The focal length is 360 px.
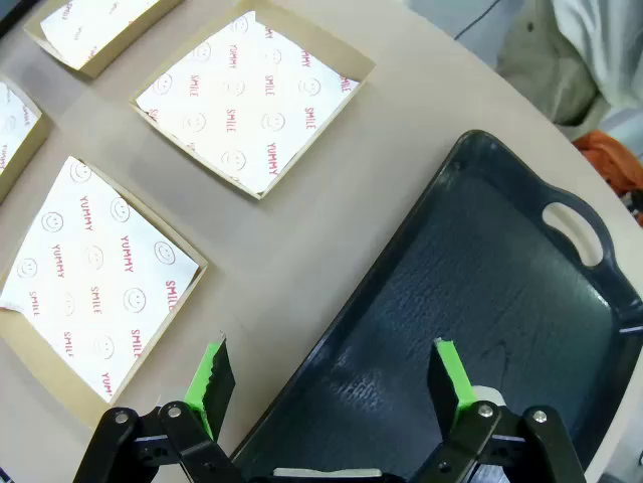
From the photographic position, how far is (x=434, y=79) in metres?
0.293

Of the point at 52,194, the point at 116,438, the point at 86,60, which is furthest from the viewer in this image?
the point at 86,60

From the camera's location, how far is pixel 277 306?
24.4 cm

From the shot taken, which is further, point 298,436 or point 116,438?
point 298,436

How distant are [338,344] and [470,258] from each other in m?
0.122

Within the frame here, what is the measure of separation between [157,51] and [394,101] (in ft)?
0.694

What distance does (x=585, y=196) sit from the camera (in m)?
0.301

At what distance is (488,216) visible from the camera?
0.910 feet

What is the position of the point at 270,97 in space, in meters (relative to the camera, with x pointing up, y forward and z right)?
(0.118, 0.263, -0.043)

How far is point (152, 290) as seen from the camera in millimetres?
232

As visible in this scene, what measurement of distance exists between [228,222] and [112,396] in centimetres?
15.4

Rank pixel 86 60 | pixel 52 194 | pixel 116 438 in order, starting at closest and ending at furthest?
1. pixel 116 438
2. pixel 52 194
3. pixel 86 60

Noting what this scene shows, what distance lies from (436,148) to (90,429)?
1.139ft

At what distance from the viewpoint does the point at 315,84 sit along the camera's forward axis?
0.271 meters

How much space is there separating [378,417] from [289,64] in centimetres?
27.9

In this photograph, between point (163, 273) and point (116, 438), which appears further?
point (163, 273)

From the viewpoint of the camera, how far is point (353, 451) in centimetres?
23.2

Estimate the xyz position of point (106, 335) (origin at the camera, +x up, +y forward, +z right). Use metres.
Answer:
(-0.061, 0.222, -0.156)

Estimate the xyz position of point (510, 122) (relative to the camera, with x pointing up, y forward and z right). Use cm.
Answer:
(11.9, 29.5, 17.2)

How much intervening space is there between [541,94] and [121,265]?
0.670 m

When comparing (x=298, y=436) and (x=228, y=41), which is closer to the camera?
(x=298, y=436)

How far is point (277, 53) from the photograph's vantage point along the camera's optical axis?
0.272 meters

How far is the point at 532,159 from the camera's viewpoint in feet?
0.964
